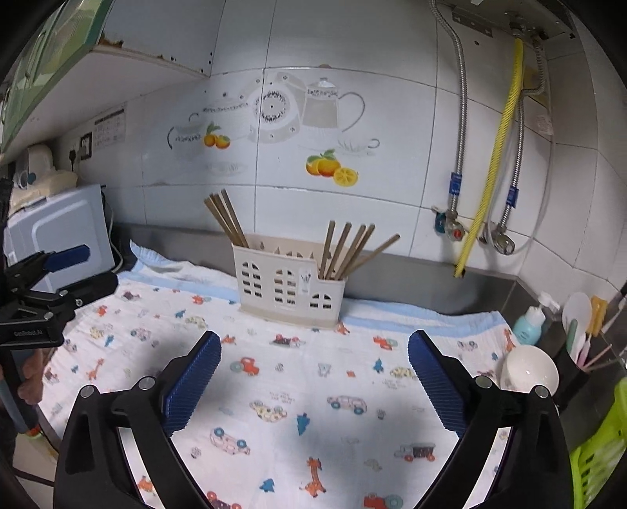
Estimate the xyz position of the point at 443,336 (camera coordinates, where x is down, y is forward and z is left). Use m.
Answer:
(0.141, 0.420, -0.264)

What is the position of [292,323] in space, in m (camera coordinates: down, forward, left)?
(0.104, 0.434, 0.037)

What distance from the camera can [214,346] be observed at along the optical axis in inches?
3.99

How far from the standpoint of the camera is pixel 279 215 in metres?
0.481

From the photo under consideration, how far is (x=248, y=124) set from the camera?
402mm

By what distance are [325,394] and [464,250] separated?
39.6cm

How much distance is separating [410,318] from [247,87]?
578 millimetres

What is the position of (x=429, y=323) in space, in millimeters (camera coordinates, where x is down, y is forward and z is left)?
(121, 457, -246)

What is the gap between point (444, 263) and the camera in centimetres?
46.8

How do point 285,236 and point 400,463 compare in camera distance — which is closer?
point 400,463

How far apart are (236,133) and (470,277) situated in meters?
0.578

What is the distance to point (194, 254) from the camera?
518 millimetres

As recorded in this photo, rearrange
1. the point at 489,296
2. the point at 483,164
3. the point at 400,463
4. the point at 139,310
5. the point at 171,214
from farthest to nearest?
the point at 171,214 > the point at 489,296 > the point at 139,310 > the point at 483,164 > the point at 400,463

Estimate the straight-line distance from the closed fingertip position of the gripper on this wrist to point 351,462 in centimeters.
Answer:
21.8

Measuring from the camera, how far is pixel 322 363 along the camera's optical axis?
1.177 ft

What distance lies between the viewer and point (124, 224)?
535mm

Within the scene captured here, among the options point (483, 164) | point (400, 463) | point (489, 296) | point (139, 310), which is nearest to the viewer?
point (400, 463)

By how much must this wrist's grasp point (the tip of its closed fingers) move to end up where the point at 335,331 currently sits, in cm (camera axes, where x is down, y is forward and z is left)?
(8.2, 29.7, -4.0)

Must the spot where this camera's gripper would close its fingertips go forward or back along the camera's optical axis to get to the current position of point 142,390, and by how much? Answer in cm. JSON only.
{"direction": "back", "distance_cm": 7.1}

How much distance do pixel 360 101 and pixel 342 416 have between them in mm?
507

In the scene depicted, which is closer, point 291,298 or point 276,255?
point 276,255

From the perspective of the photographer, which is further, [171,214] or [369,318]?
[171,214]

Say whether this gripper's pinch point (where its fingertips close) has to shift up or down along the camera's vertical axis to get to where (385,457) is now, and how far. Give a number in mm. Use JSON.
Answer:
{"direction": "down", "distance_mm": 198}

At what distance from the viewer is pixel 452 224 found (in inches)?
14.57

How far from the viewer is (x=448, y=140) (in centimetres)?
36.0

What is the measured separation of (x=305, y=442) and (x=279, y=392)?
8.4cm

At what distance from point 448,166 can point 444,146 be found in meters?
0.041
